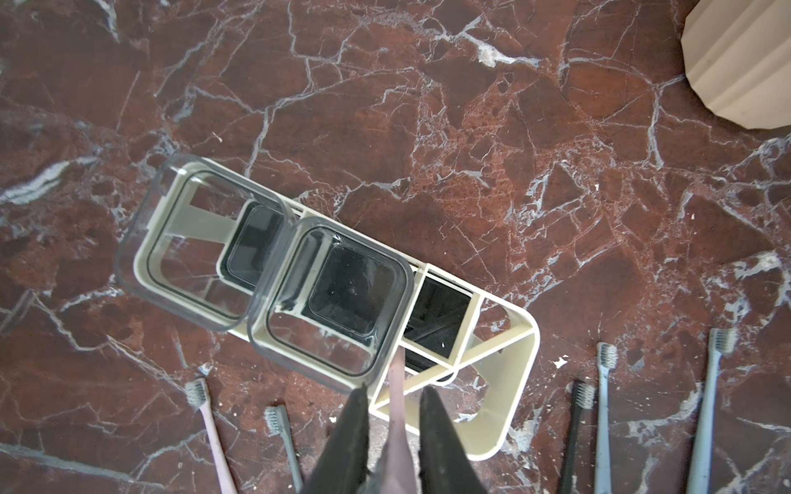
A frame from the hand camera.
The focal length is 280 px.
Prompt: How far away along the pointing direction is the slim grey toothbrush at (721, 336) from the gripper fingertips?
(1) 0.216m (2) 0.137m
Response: (2) 0.137m

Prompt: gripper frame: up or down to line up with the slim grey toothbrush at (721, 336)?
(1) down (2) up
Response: (1) down

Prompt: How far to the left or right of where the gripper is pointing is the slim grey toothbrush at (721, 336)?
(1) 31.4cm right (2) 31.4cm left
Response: (1) 31.4cm right

